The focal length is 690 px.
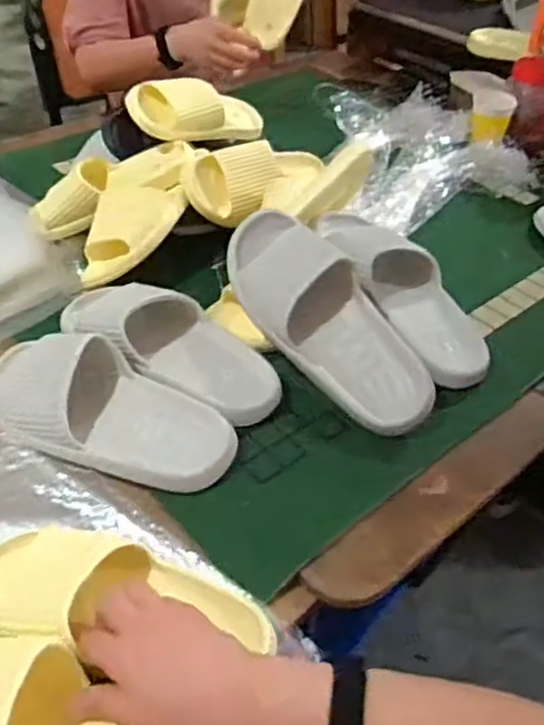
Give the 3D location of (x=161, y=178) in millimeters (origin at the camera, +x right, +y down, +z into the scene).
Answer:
(-146, -247, 907)

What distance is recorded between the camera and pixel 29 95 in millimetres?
2573

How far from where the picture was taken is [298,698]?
44.3cm

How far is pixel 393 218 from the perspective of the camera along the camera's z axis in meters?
1.035

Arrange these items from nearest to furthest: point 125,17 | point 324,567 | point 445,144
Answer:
point 324,567, point 445,144, point 125,17

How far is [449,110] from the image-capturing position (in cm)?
131.5

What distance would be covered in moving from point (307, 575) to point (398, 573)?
0.078 metres

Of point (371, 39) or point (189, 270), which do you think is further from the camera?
point (371, 39)

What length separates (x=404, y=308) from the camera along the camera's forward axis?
0.796 metres

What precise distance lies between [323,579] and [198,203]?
1.710 feet

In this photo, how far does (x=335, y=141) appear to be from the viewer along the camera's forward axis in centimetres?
125.1

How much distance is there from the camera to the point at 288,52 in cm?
169.2

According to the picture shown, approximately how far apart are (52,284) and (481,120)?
2.805ft

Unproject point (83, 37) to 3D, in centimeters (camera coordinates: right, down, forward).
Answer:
(-38.1, -66.1, 137.0)

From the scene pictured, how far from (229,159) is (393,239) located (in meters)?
0.243

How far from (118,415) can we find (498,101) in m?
0.957

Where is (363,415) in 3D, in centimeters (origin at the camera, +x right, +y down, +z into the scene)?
(9.3, 5.2, 70.6)

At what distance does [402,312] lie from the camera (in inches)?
31.18

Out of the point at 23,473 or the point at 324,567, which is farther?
the point at 23,473

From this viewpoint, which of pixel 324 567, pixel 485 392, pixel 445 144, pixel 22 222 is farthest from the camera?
pixel 445 144

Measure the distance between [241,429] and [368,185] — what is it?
61.3 centimetres

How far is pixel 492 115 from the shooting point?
1245 millimetres

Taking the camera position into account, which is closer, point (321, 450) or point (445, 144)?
point (321, 450)
